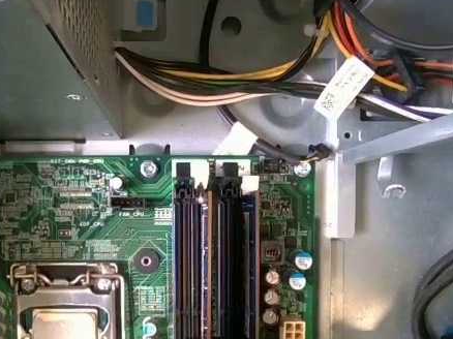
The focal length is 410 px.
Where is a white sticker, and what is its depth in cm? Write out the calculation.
Location: (355, 73)
Edge pixels: (331, 79), (354, 97)
Size in pixels = √((354 - 331)² + (97 - 79)²) = 29 px
Real size ≈ 1.2 cm
Depth = focal length × real size / size in pixels = 410 × 1.2 / 29 = 17.0 cm
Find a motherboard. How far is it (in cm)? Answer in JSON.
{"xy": [12, 282], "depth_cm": 18.8}
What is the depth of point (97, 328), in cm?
19.0
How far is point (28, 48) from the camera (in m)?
0.085
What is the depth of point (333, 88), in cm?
16.6
